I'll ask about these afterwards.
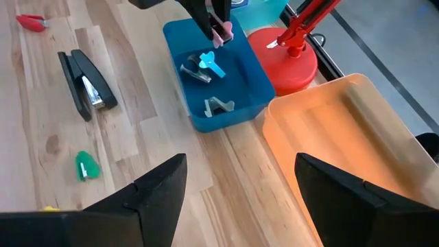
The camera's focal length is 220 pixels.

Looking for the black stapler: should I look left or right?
left
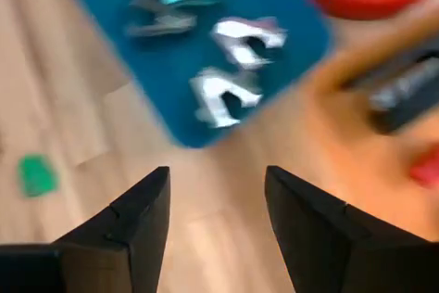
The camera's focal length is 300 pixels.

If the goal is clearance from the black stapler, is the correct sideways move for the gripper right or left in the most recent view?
left
